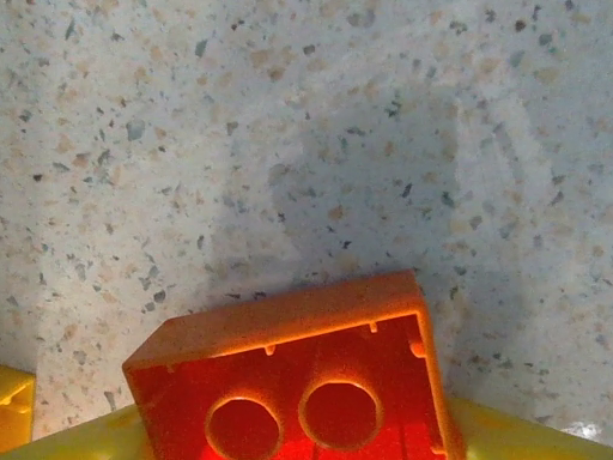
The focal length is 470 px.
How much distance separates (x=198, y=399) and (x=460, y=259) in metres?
0.056

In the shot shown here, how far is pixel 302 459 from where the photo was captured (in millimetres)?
84

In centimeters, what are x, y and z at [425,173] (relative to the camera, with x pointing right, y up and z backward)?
(2.2, 1.0, -8.6)

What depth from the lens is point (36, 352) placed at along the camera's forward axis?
4.04 inches

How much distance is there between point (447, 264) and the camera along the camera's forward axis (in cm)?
8.8

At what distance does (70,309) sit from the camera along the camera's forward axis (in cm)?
10.0

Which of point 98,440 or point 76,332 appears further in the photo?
point 76,332

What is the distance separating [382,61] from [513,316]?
5.3cm

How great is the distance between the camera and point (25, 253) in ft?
0.325

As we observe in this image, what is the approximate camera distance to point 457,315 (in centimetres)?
8.9

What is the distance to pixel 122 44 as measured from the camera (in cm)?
9.0

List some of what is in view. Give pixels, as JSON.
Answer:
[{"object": "orange-red brick", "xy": [292, 399]}]

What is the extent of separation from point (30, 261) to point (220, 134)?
51 mm

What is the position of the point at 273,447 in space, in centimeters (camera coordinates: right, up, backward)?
(-0.6, -3.7, -7.7)

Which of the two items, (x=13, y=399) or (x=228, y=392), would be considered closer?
(x=228, y=392)

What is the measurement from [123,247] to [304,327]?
46 mm

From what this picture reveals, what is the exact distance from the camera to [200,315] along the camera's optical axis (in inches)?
3.64

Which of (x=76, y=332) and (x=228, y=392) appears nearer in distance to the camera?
(x=228, y=392)
